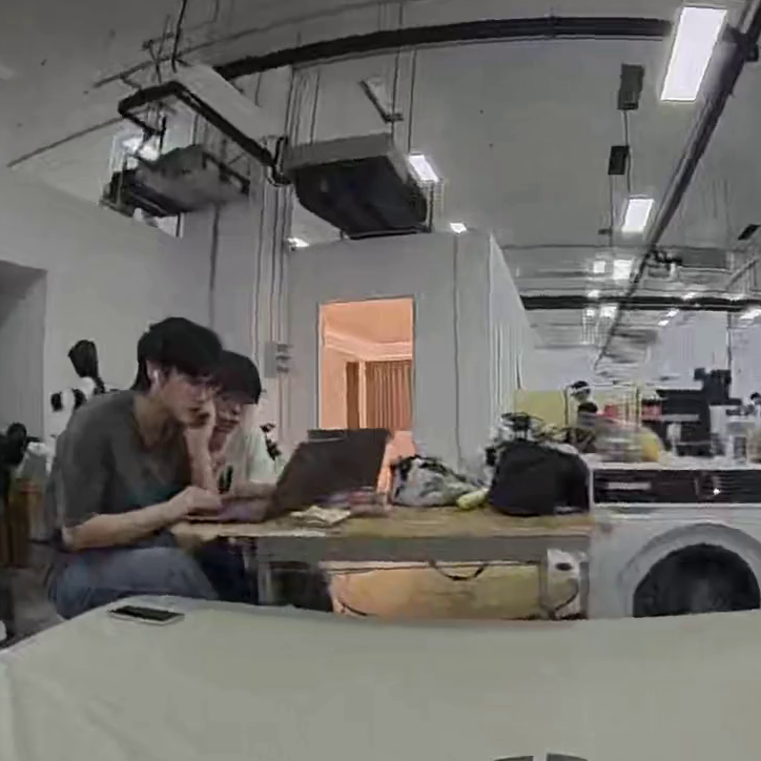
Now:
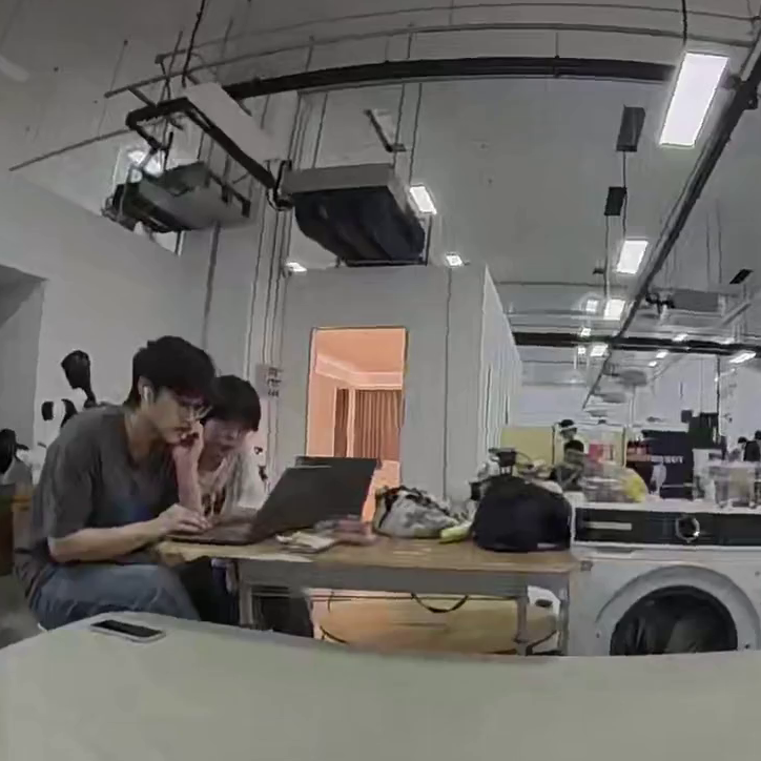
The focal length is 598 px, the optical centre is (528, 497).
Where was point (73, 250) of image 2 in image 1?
[72, 241]
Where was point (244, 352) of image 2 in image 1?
[251, 331]
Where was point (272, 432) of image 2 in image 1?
[283, 408]
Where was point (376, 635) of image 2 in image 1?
[397, 605]
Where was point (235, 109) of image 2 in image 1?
[228, 89]
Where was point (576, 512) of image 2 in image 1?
[593, 474]
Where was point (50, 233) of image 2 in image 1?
[49, 226]
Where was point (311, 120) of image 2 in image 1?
[305, 94]
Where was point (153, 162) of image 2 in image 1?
[148, 148]
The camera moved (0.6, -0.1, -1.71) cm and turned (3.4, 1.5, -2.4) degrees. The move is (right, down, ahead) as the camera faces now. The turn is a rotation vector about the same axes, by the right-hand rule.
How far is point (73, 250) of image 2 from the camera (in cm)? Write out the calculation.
Same point in image 1: (72, 241)
Lens distortion: too large to triangulate
Estimated depth ≈ 389.4 cm
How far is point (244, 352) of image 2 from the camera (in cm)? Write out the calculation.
Same point in image 1: (251, 331)
Lens distortion: too large to triangulate
Estimated depth ≈ 577.1 cm
